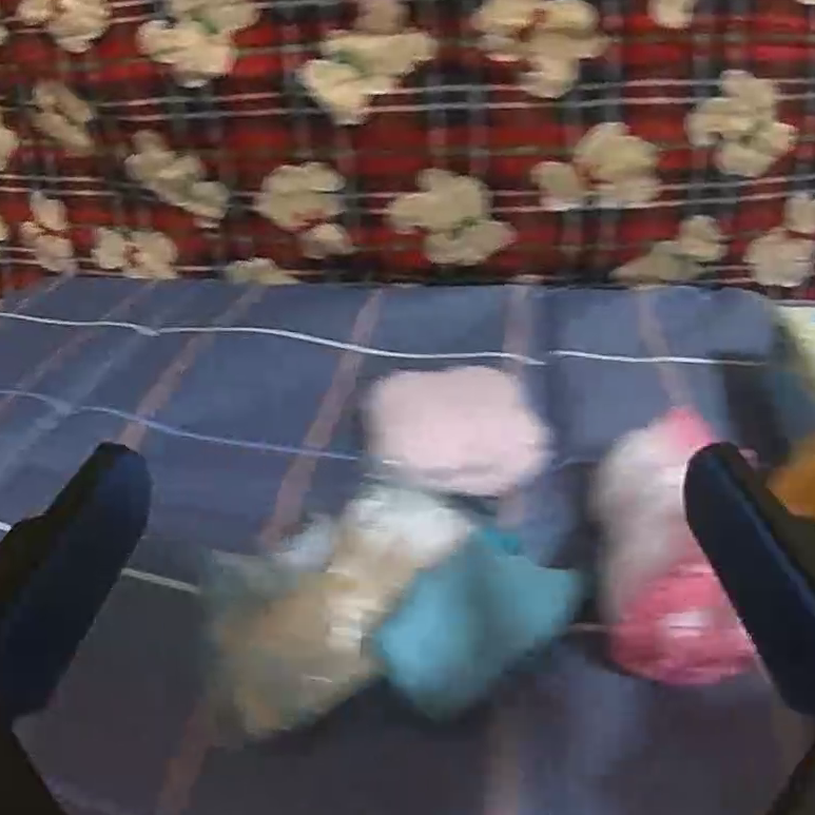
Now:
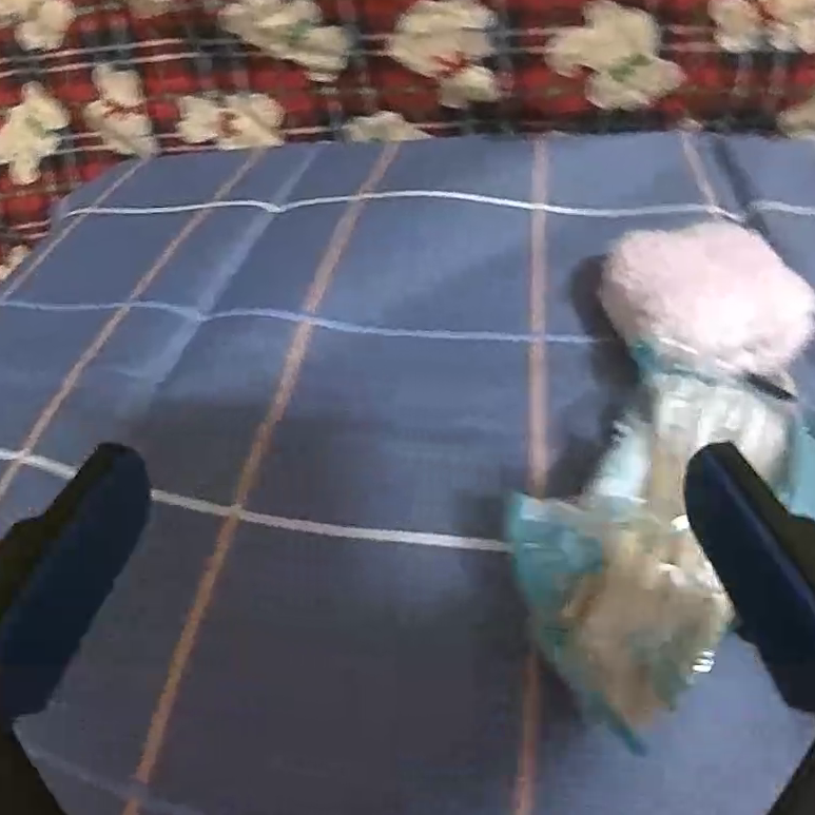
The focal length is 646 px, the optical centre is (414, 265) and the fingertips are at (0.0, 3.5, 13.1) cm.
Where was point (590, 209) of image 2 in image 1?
[397, 352]
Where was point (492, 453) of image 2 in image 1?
[237, 529]
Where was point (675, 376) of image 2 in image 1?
[373, 485]
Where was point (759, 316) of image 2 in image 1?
[475, 446]
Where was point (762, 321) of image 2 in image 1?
[478, 450]
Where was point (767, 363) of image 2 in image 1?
[490, 484]
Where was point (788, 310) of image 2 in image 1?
[506, 442]
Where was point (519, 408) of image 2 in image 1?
[269, 499]
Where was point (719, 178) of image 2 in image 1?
[529, 329]
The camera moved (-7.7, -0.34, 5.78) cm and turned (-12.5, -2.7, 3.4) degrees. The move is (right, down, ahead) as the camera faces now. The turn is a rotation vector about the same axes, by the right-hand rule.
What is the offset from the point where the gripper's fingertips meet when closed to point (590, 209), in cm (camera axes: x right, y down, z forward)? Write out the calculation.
In image 1: (397, 352)
Lens distortion: small
Corrected for the turn = (397, 352) rotated by (12.5, 2.7, -3.4) degrees = (429, 210)
Disparity in x = 429 - 590 = -161 px
Pixels from centre = 429 - 414 = 15 px
Depth = (focal length * move right - pixels from centre * move ahead) / disparity = (646 * (-7.7) - 15 * 5.78) / (-161) = (-4974.2 - 86.7) / (-161) = -5060.9 / (-161) = 31.4 cm
Right of the camera ~ 8.8 cm
Down from the camera ~ -2.8 cm
Offset = (right, down, depth) - fingertips = (8.8, -2.8, 31.4) - (0.0, 3.5, 13.1) = (8.8, -6.3, 18.3) cm
Is that point where the fingertips would close? no
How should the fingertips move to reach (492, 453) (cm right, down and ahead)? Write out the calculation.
In image 1: (237, 529)
Lens distortion: too large to triangulate
Depth ~ 19.5 cm
Right of the camera ~ 2.4 cm
Down from the camera ~ 5.9 cm
Offset = (right, down, depth) - fingertips = (2.4, 5.9, 19.5) - (0.0, 3.5, 13.1) = (2.4, 2.4, 6.4) cm
Is that point where the fingertips would close? no
